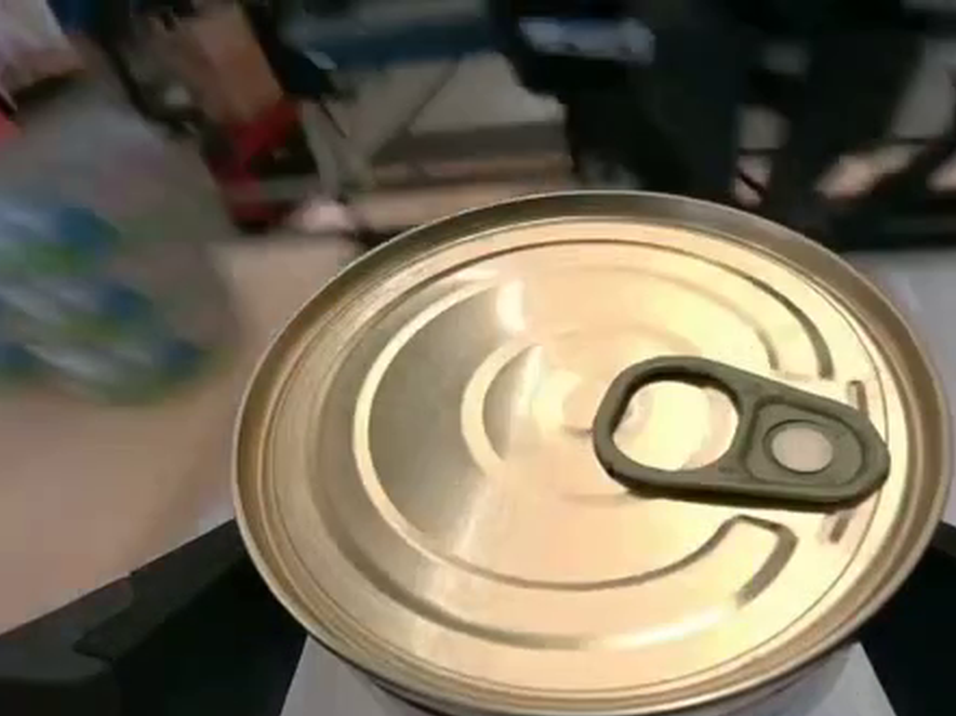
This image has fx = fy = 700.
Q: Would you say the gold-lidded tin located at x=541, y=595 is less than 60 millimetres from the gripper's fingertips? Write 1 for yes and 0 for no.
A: 1
